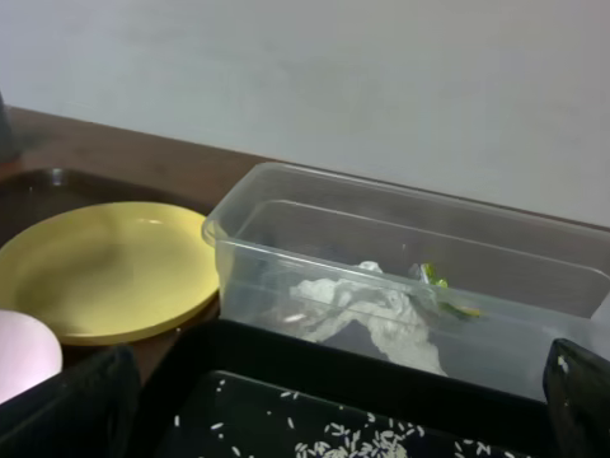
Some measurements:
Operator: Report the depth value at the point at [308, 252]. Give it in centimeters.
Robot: About 37.5 cm.
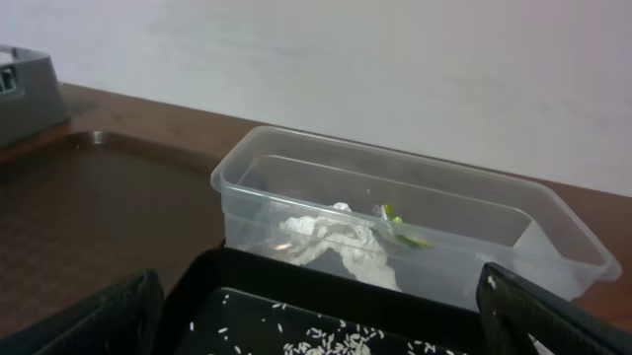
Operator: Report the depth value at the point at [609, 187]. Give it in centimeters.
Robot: About 56.3 cm.
